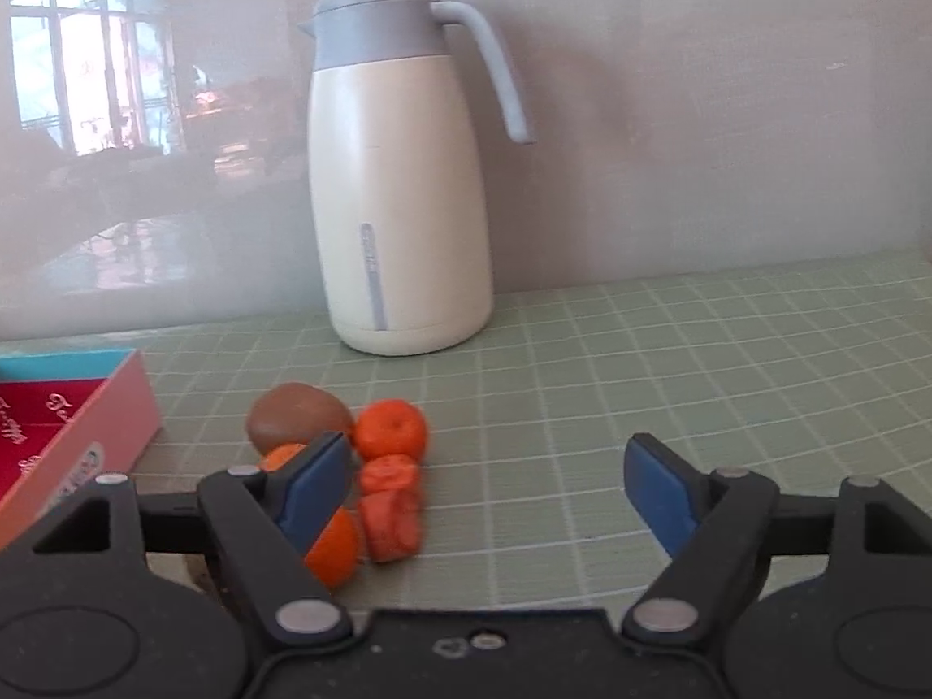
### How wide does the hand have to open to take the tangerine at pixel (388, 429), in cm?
3.8 cm wide.

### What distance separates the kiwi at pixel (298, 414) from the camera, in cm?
Close to 29.5 cm.

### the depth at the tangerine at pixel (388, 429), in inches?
About 11.6 in from the camera.

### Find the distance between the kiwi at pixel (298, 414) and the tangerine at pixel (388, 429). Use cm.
It comes to 4.8 cm.

